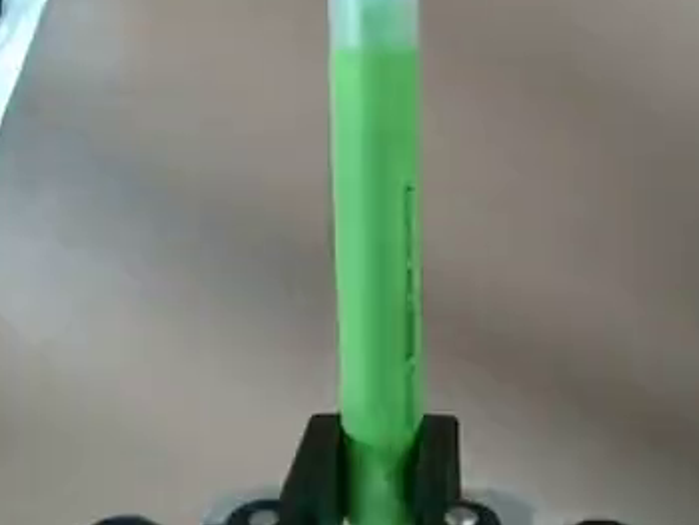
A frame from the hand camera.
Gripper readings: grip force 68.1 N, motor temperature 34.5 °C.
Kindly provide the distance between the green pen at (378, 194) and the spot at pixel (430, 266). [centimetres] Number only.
39.6
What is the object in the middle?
a green pen or marker
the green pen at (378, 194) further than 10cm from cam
yes
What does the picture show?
A green pen or marker is held upright between two black gripper jaws, with a blurry greyish-brown surface behind it.
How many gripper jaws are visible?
two
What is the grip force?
68.1 N
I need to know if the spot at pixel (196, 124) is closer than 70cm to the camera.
yes
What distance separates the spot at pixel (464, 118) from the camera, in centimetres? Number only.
50.7
